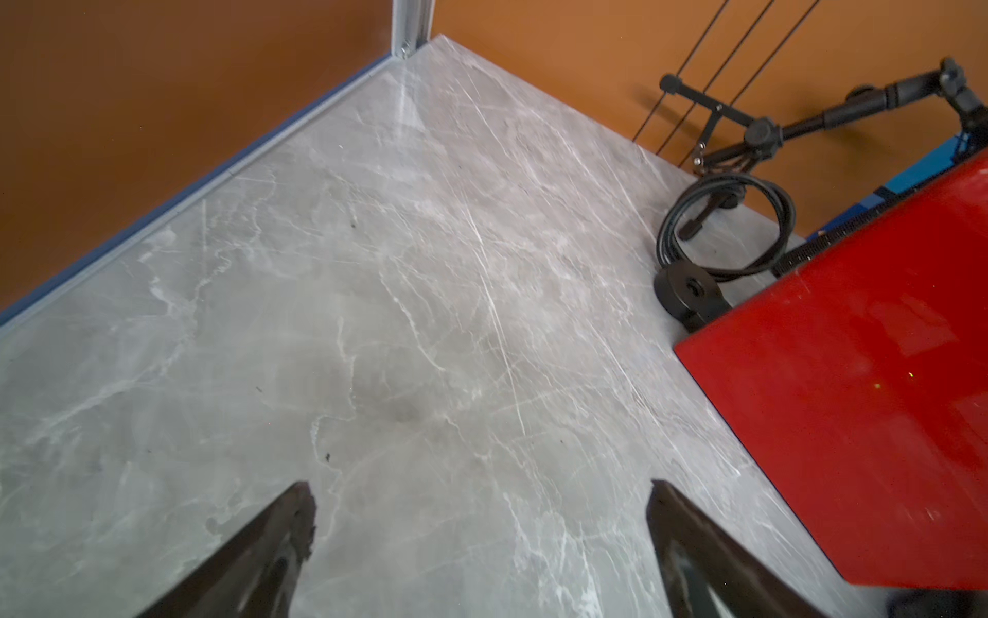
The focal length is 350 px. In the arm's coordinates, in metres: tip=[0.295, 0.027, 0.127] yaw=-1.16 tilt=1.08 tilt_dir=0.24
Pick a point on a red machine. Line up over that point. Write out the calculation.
Red machine: at (842, 370)
Spot straight below the gripper: (421, 524)
Gap right in the image ~ 0.237 m
Gap up in the image ~ 0.073 m
Image right, in the arm's axes = (cos(yaw), sin(yaw)) = (cos(-1.16), sin(-1.16)) = (0.399, -0.917)
Image up, in the arm's axes = (-sin(yaw), cos(yaw)) = (0.917, 0.399)
Move = gap right * image right + gap up * image up = 0.237 * (0.399, -0.917) + 0.073 * (0.917, 0.399) = (0.162, -0.188) m
Target = tip + move = (0.295, 0.027) + (0.162, -0.188) = (0.457, -0.161) m
Length of the move = sqrt(0.162**2 + (-0.188)**2) = 0.248 m
Already lined up (within 0.02 m)? 0.248 >= 0.02, so no
